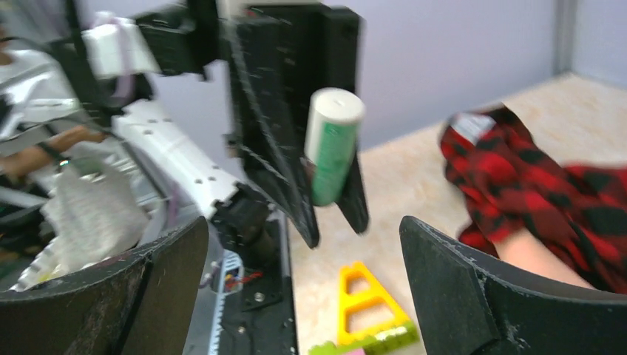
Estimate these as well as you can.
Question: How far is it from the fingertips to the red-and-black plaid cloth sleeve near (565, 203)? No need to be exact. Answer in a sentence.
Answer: That's about 346 mm.

